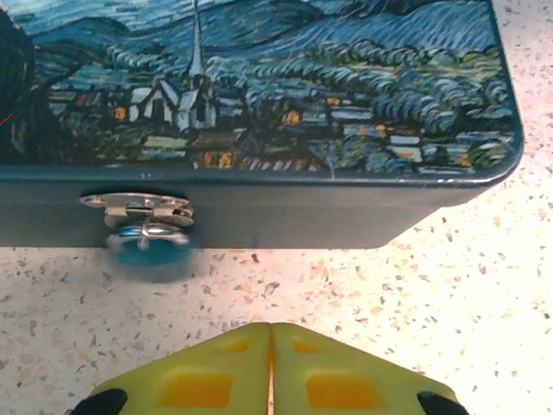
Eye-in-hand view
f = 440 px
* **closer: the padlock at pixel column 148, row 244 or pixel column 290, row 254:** padlock at pixel column 148, row 244
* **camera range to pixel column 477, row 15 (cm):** 10.6
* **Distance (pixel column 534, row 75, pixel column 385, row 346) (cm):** 14.1
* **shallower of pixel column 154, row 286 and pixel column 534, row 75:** pixel column 154, row 286
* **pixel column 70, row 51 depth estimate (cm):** 9.0
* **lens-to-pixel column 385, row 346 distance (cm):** 15.3
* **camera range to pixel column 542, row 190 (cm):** 17.9
